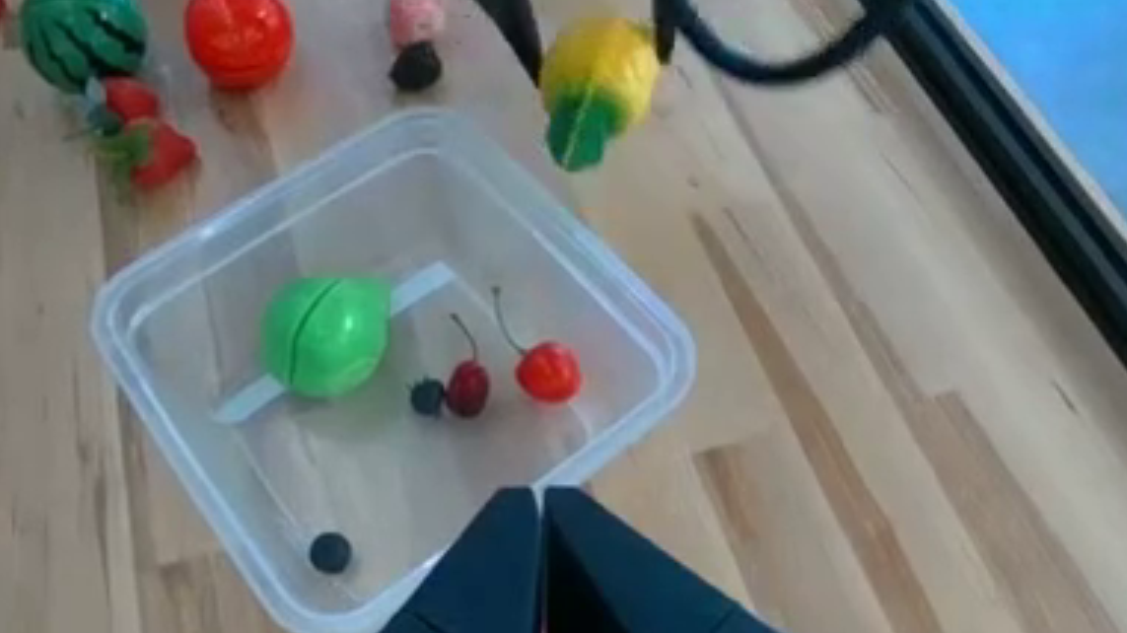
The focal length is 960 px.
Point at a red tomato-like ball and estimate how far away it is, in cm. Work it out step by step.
Pixel: (238, 19)
Opposite edges: (184, 31), (291, 31)
Span in pixels = 291 - 184 = 107 px
True span ≈ 5.3 cm
Depth = focal length · true span / span in pixels = 960 · 5.3 / 107 = 47.6 cm
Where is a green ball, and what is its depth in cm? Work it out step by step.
Pixel: (329, 312)
Opposite edges: (261, 338), (386, 338)
Span in pixels = 386 - 261 = 125 px
True span ≈ 4.9 cm
Depth = focal length · true span / span in pixels = 960 · 4.9 / 125 = 37.6 cm
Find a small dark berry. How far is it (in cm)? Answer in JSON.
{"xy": [329, 554], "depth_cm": 36.4}
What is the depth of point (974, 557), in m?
0.36
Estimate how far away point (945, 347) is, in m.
0.40
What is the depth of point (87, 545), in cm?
37.9
